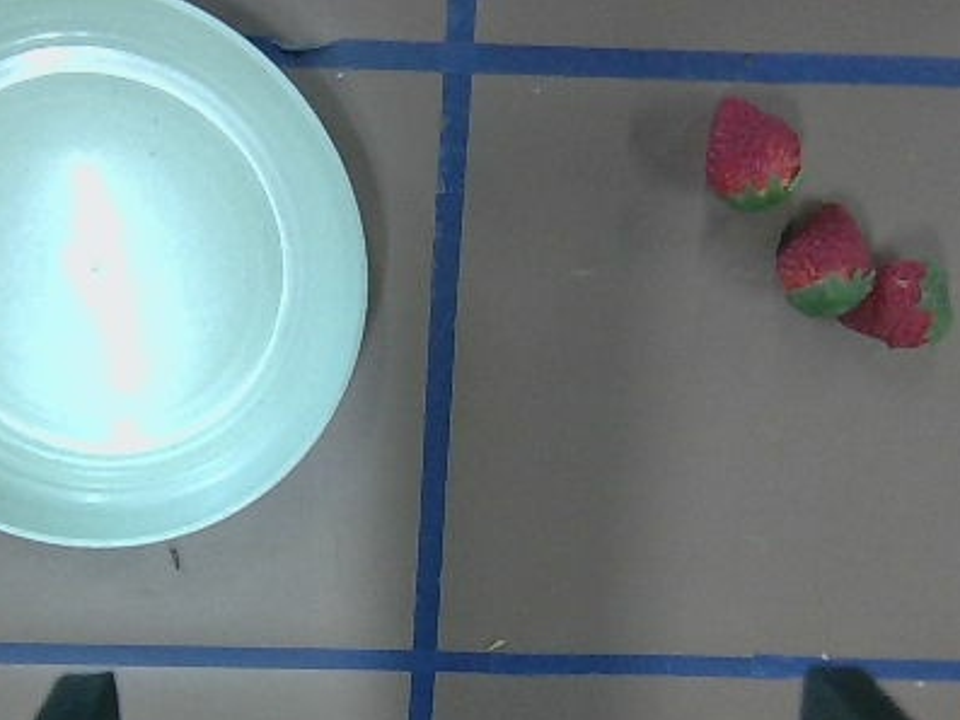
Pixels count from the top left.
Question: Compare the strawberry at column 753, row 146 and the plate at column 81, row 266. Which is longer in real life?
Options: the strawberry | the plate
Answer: the plate

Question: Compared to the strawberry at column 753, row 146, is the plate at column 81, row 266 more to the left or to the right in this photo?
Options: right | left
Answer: left

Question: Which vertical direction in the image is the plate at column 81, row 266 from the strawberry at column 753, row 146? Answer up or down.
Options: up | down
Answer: down

